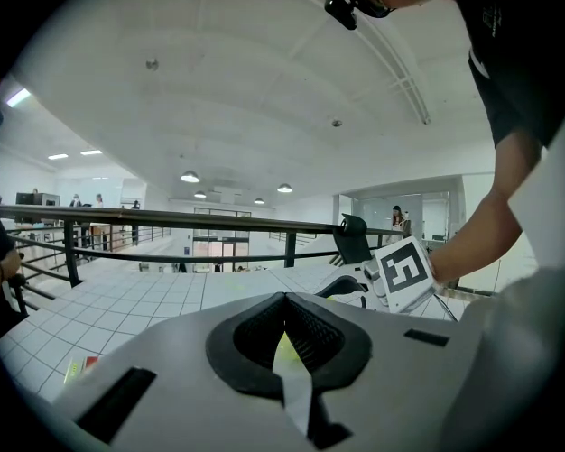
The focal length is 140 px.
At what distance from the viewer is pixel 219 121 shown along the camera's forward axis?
277.8 centimetres

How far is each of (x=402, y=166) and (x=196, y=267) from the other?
838.5 cm

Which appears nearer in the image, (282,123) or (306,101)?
(306,101)

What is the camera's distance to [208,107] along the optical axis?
229.0 centimetres

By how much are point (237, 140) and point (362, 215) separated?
16.979 ft

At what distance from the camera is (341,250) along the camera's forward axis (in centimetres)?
85.7

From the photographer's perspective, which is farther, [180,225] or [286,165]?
[286,165]

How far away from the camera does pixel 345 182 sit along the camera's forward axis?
3.94 meters

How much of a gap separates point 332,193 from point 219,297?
4.61 metres

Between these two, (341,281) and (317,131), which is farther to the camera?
(317,131)

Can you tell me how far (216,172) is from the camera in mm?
5195

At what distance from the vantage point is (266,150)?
13.621 ft

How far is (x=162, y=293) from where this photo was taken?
312 millimetres

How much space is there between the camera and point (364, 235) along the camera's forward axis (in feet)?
3.53

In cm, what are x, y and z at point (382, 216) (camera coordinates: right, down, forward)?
(356.6, -32.2, 424.3)

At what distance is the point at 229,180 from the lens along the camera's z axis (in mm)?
5745

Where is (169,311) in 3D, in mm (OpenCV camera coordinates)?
(-280, 213, 246)

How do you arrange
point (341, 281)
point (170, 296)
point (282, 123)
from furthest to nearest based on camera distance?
1. point (282, 123)
2. point (170, 296)
3. point (341, 281)

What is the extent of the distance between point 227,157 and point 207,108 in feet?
6.82

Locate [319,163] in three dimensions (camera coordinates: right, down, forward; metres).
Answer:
(1.387, -2.314, 4.703)

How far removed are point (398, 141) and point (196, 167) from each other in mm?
6599

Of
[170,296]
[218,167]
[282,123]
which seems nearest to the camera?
[170,296]
